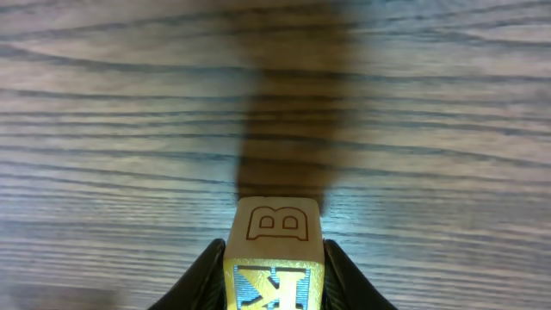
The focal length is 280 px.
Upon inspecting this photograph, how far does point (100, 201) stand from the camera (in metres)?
0.116

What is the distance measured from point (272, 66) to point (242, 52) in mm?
10

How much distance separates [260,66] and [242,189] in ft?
0.152

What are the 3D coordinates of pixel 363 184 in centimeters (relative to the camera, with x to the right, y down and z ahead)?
(3.3, 1.1, 10.2)

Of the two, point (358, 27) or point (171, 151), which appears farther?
point (171, 151)

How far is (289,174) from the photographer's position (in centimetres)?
10.3

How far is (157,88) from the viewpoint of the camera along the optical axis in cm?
9.3

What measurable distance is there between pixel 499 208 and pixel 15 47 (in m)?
0.177

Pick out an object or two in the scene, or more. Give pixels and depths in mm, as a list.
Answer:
- block (275, 226): 95 mm

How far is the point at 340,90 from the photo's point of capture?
8.8 centimetres

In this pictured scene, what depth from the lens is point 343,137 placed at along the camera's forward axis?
95 mm

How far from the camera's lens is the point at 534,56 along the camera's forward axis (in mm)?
79

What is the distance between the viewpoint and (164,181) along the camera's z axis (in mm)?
109

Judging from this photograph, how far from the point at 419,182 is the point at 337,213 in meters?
0.032

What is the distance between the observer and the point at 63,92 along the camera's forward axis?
0.318 feet

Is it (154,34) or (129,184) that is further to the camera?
(129,184)

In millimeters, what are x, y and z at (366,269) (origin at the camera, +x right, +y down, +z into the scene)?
(40, 50, 120)

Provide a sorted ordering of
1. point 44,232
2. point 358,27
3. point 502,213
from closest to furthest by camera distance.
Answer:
1. point 358,27
2. point 502,213
3. point 44,232
